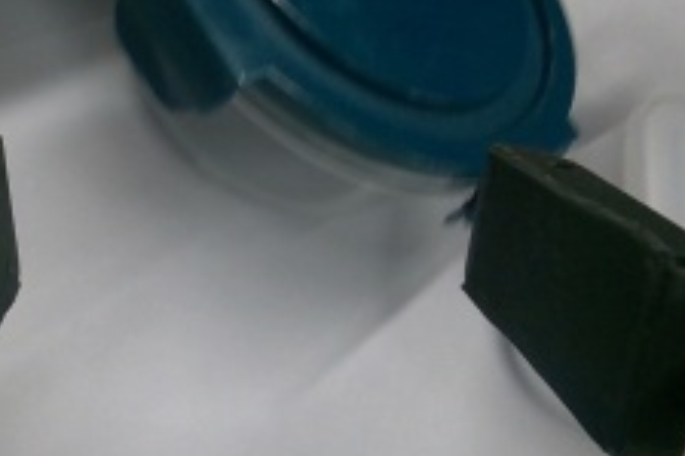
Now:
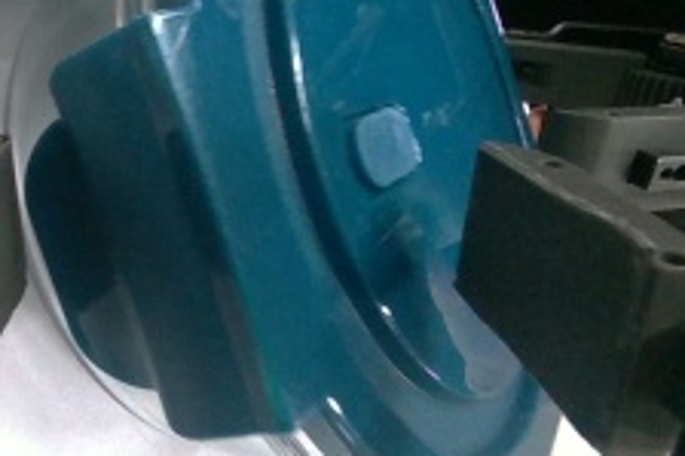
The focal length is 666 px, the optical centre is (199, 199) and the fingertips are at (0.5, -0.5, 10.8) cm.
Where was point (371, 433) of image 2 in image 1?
[330, 105]
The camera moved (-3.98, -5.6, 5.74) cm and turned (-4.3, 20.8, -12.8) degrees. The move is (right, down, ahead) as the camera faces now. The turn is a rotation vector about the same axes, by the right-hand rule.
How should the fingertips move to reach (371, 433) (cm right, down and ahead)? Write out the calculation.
Same point in image 1: (330, 105)
Lens distortion: small
Without the rotation = (330, 105) rotated by (4.3, -20.8, 12.8) degrees = (111, 59)
Shift in y = 59 - 433 = -374 px
Pixels from centre = 59 - 199 = -140 px
Depth = (focal length × move down - pixels from centre × move ahead) / shift = (666 × (-5.6) - (-140) × 5.74) / (-374) = (-3729.6 - (-803.6)) / (-374) = -2926 / (-374) = 7.8 cm
Right of the camera = (x - centre x) × depth / focal length = (371 - 199) × 7.8 / 666 = 2.0 cm
Down from the camera = (y - centre y) × depth / focal length = (433 - 199) × 7.8 / 666 = 2.7 cm
From the fingertips = (right, down, depth) - fingertips = (2.0, 2.7, 7.8) - (0.5, -0.5, 10.8) = (1.5, 3.2, -3.0) cm
Would closing now pinch that exact spot? no
